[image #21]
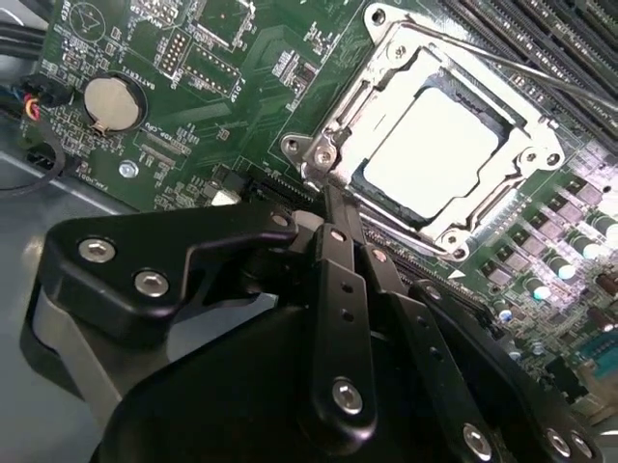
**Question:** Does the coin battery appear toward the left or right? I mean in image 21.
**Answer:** left

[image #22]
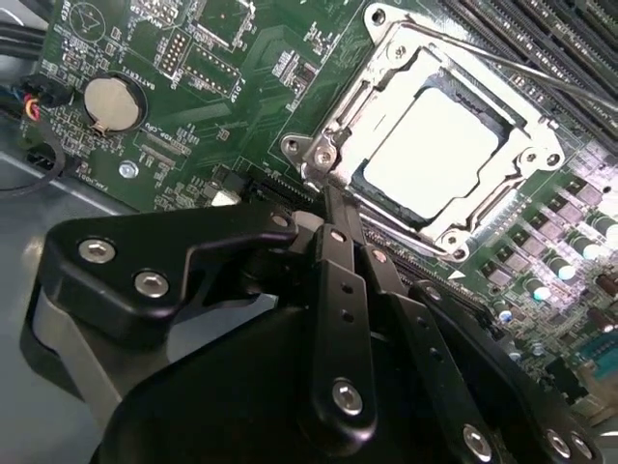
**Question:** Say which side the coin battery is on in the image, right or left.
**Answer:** left

